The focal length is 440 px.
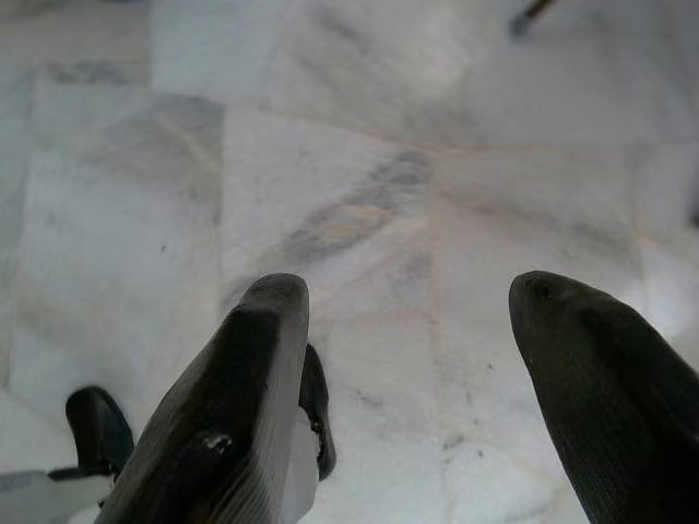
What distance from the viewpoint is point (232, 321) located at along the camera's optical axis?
0.228ft

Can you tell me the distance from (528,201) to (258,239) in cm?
42.1

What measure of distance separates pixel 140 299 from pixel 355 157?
39.8 cm

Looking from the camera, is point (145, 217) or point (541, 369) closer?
point (541, 369)

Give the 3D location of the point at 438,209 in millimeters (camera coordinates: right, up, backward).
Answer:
(138, 74, -677)

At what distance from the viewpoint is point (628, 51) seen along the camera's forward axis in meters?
0.845

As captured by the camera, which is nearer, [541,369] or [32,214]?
[541,369]

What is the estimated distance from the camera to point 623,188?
0.705m

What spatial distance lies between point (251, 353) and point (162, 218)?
27.09 inches

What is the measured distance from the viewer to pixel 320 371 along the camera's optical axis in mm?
648

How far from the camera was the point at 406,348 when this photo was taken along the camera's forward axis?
2.150 ft

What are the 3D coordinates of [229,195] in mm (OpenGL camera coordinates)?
(-186, 96, -689)

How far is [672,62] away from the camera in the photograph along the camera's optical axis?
84.6 centimetres

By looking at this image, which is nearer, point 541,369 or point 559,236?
point 541,369

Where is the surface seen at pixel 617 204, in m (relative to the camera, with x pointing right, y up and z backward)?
(0.427, 0.084, -0.694)

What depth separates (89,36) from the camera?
0.834 meters

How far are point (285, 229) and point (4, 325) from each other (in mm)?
460

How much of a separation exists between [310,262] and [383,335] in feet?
0.512

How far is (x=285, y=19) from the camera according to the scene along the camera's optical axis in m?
0.731

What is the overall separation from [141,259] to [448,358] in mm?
493

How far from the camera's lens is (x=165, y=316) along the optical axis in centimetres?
67.1
